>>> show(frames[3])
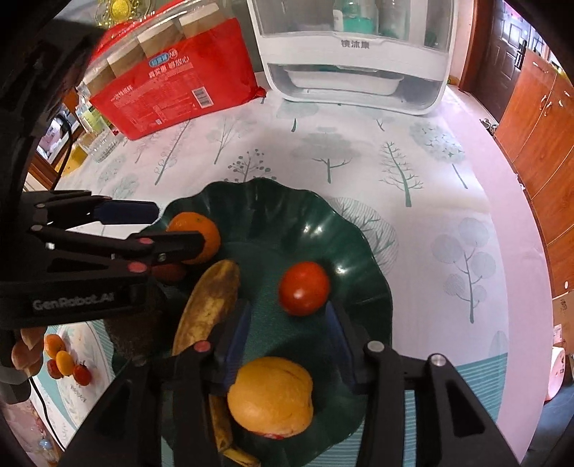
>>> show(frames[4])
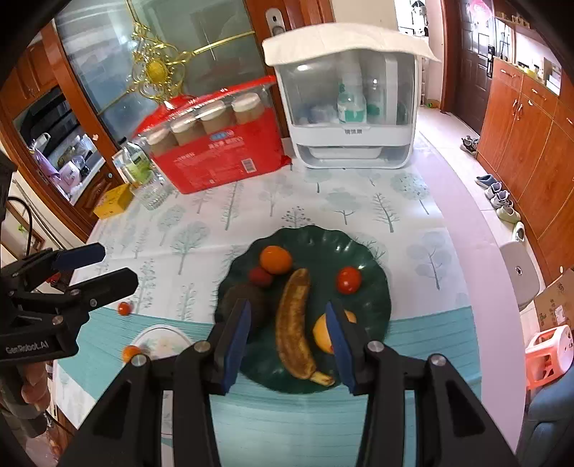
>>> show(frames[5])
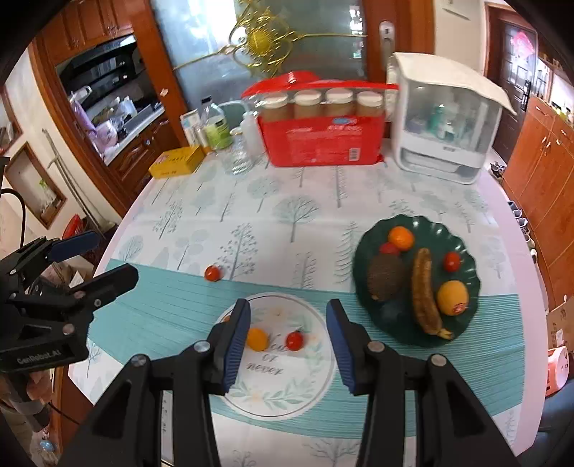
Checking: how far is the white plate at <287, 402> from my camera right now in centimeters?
approximately 25.4 cm
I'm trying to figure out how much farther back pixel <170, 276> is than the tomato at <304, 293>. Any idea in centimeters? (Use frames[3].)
approximately 2.6 cm
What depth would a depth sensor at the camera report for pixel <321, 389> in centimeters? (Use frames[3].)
approximately 12.1 cm
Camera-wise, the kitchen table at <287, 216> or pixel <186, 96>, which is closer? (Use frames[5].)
the kitchen table at <287, 216>
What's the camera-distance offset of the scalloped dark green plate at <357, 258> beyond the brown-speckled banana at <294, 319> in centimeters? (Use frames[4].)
approximately 4.7 cm
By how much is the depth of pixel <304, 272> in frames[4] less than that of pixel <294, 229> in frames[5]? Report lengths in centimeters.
13.2 cm
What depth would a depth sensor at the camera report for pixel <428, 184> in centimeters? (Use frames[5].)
approximately 44.4 cm
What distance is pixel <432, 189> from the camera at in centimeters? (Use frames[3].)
approximately 18.5 cm
